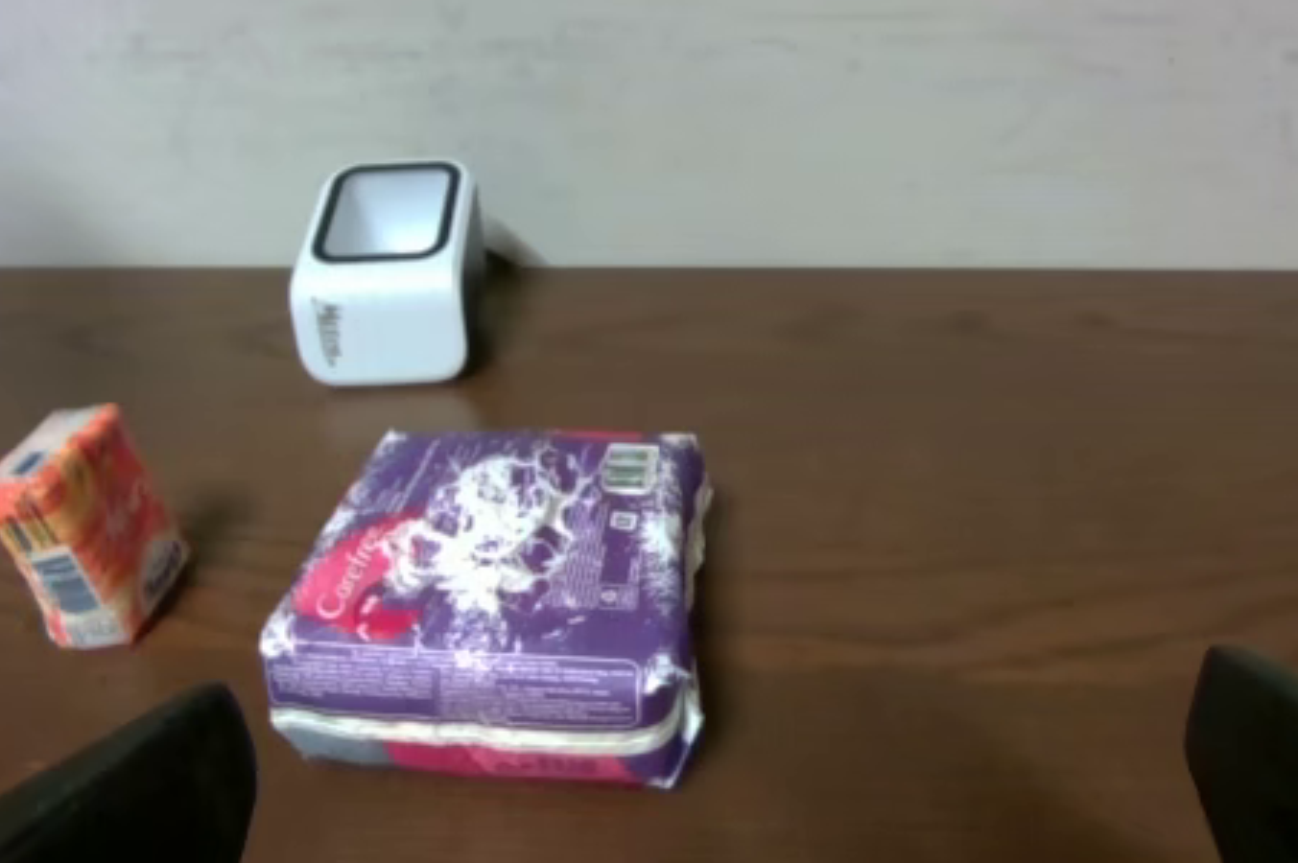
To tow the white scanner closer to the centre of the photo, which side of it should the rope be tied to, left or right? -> Right
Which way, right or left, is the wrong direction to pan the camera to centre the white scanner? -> Right
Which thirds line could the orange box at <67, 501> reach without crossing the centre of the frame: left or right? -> Left
